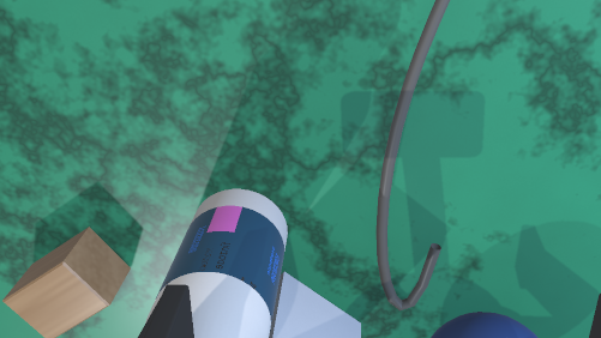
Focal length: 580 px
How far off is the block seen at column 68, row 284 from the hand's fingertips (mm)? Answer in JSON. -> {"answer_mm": 170}
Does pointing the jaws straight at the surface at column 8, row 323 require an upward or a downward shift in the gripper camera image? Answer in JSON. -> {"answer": "down"}
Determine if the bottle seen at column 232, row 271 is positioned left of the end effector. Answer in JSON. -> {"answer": true}
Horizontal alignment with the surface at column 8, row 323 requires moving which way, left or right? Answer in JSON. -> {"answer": "left"}
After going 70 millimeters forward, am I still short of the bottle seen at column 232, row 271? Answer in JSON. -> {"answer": false}
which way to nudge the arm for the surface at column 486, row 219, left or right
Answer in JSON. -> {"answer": "right"}
